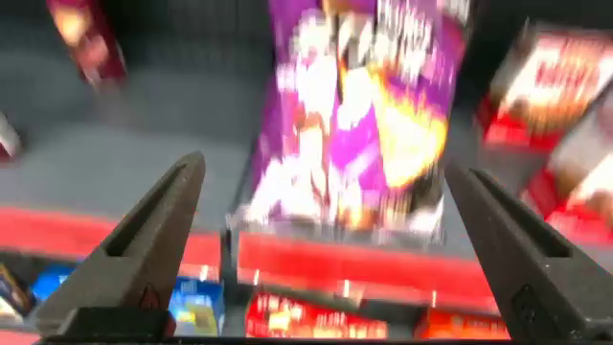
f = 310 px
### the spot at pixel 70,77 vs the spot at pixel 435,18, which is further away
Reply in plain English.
Checking the spot at pixel 70,77 against the spot at pixel 435,18, the farther from the camera turns out to be the spot at pixel 70,77.

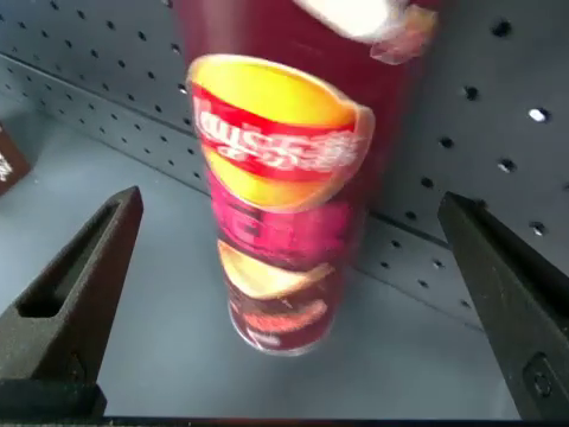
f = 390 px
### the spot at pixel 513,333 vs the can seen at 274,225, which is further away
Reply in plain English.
Checking the spot at pixel 513,333 against the can seen at 274,225, the farther from the camera turns out to be the can seen at 274,225.

